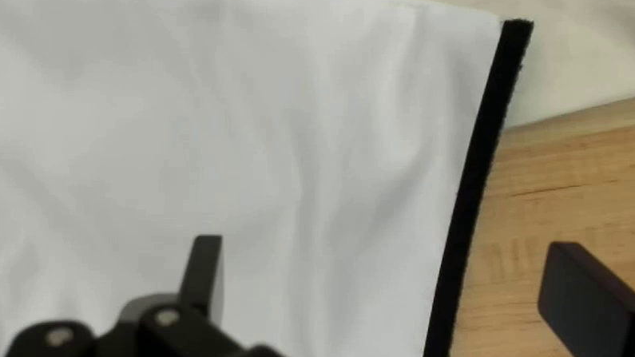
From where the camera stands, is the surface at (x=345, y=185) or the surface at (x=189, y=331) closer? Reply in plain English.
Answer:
Between the surface at (x=345, y=185) and the surface at (x=189, y=331), the one closer to the camera is the surface at (x=189, y=331).
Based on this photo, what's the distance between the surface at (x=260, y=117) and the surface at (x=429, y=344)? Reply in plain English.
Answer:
distance from the surface at (x=260, y=117) to the surface at (x=429, y=344) is roughly 16.5 centimetres
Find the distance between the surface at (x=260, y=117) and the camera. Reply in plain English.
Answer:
The scene depth at the surface at (x=260, y=117) is 30.7 centimetres.
